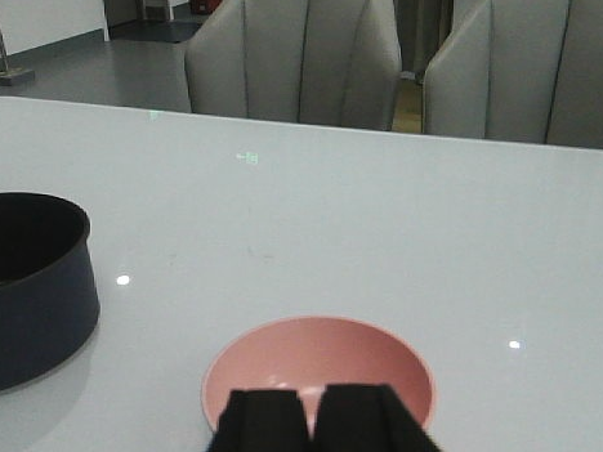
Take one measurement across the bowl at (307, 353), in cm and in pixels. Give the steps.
Actual size ≈ 13.1 cm
Edges: (206, 372), (429, 372)
Apparent size = 429 − 206 = 223 px
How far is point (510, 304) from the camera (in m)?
0.54
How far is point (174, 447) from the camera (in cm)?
40.3
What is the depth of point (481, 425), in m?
0.41
